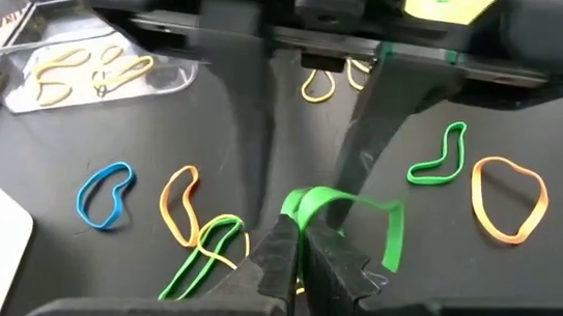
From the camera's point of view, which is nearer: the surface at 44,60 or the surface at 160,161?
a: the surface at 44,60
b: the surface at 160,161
b: the surface at 160,161
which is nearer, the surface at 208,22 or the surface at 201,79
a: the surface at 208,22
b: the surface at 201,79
a: the surface at 208,22
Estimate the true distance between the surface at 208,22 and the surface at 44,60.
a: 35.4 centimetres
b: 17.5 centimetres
a: 35.4 centimetres
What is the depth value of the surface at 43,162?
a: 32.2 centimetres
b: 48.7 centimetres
a: 32.2 centimetres
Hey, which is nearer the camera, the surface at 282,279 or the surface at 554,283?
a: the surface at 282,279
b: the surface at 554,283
a: the surface at 282,279
